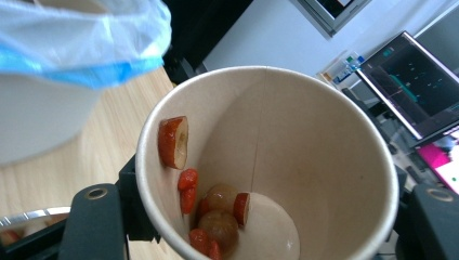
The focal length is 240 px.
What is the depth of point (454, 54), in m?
1.50
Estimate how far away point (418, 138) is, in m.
1.37
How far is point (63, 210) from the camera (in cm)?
28.7
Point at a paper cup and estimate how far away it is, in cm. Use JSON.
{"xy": [286, 143], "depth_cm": 12.4}
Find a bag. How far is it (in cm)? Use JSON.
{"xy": [90, 43], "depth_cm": 19.7}
